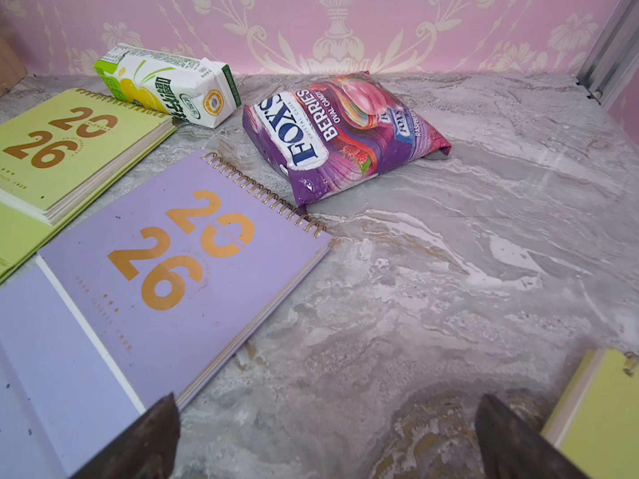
[request] What depth would a depth sensor at the camera report for the purple snack packet?
[1] 24.1 centimetres
[2] 16.3 centimetres
[3] 11.0 centimetres
[4] 7.4 centimetres
[reply] [1]
[request] What two moves in the plane perpendicular to the gripper's axis would put the TCP in line with the purple snack packet?
[1] right 0.6 centimetres, up 5.2 centimetres
[2] right 0.6 centimetres, down 5.2 centimetres
[reply] [1]
